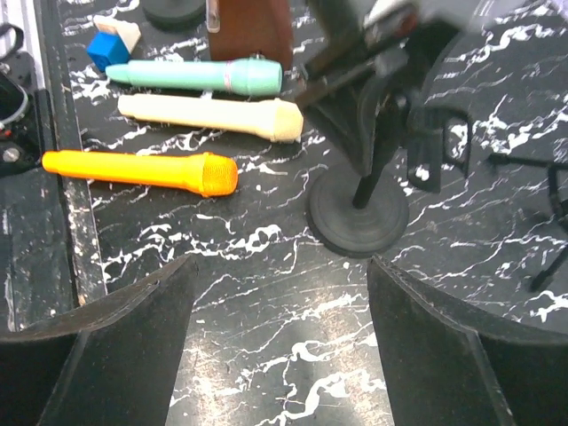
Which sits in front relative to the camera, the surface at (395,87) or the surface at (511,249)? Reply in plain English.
It's the surface at (395,87).

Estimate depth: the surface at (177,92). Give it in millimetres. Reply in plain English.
Roughly 471 millimeters.

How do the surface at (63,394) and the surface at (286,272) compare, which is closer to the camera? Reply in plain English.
Looks like the surface at (63,394).

